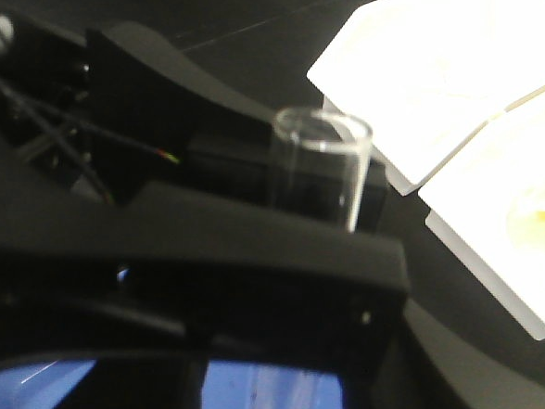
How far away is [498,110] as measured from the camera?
36.9cm

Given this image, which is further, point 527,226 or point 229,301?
point 527,226

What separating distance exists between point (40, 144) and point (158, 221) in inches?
2.28

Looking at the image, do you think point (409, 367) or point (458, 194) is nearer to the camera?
point (409, 367)

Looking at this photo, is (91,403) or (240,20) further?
(240,20)

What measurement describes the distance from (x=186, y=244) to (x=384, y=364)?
42 mm

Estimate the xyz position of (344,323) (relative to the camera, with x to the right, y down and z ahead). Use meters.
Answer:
(0.012, 0.020, 0.077)

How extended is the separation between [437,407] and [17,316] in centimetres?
6.1

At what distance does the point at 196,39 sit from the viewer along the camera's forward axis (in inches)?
21.62

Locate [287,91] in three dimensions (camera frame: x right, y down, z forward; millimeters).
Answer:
(18, -127, 517)

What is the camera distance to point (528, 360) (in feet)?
1.24

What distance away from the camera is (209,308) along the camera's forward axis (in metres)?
0.07

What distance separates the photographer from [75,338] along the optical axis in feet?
0.21

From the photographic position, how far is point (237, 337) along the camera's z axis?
7.6cm

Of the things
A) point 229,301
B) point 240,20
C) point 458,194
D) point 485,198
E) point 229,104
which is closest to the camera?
point 229,301

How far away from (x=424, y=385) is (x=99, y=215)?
0.06 m

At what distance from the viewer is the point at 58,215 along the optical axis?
0.06 metres

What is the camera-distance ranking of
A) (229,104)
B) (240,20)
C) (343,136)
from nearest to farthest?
(343,136)
(229,104)
(240,20)

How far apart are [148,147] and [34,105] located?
28 millimetres

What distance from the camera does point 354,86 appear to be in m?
0.46

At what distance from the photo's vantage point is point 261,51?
55.1 centimetres

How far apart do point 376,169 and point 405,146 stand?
315mm

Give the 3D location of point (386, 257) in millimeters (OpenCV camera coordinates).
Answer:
(20, 9, 81)
